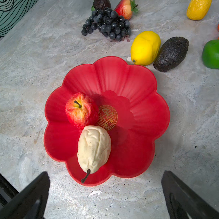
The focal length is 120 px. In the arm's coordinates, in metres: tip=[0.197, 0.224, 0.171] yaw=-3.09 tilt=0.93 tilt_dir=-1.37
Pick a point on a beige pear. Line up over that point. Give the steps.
Beige pear: pixel (94, 148)
Going straight down, the gripper lands at: (118, 174)
Offset right in the image ~ -0.033 m
Offset up in the image ~ 0.036 m
Image right, in the arm's axes = (cos(yaw), sin(yaw)) = (cos(-3.09), sin(-3.09)) = (-0.999, -0.052)
Image up, in the arm's axes = (-sin(yaw), cos(yaw)) = (0.052, -0.999)
Move = offset right * image right + offset up * image up = -0.033 * (-0.999, -0.052) + 0.036 * (0.052, -0.999) = (0.035, -0.034) m
Goal = tip + move = (0.197, 0.224) + (0.035, -0.034) = (0.232, 0.190) m
Length of the move = sqrt(0.035**2 + (-0.034)**2) = 0.049 m
Lined up to begin with (within 0.02 m)? 0.049 >= 0.02, so no
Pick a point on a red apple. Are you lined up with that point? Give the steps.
Red apple: pixel (80, 110)
Going straight down, the gripper lands at: (118, 174)
Offset right in the image ~ -0.063 m
Offset up in the image ~ 0.102 m
Image right, in the arm's axes = (cos(yaw), sin(yaw)) = (cos(-3.09), sin(-3.09)) = (-0.999, -0.052)
Image up, in the arm's axes = (-sin(yaw), cos(yaw)) = (0.052, -0.999)
Move = offset right * image right + offset up * image up = -0.063 * (-0.999, -0.052) + 0.102 * (0.052, -0.999) = (0.068, -0.099) m
Goal = tip + move = (0.197, 0.224) + (0.068, -0.099) = (0.265, 0.125) m
Length of the move = sqrt(0.068**2 + (-0.099)**2) = 0.120 m
Lined up (within 0.02 m)? 0.120 >= 0.02, so no
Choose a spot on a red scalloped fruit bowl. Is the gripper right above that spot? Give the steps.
Red scalloped fruit bowl: pixel (133, 90)
Going straight down, the gripper lands at: (118, 174)
Offset right in the image ~ 0.042 m
Offset up in the image ~ 0.162 m
Image right, in the arm's axes = (cos(yaw), sin(yaw)) = (cos(-3.09), sin(-3.09)) = (-0.999, -0.052)
Image up, in the arm's axes = (-sin(yaw), cos(yaw)) = (0.052, -0.999)
Move = offset right * image right + offset up * image up = 0.042 * (-0.999, -0.052) + 0.162 * (0.052, -0.999) = (-0.034, -0.164) m
Goal = tip + move = (0.197, 0.224) + (-0.034, -0.164) = (0.163, 0.060) m
Length of the move = sqrt((-0.034)**2 + (-0.164)**2) = 0.167 m
Lined up (within 0.02 m)? 0.167 >= 0.02, so no
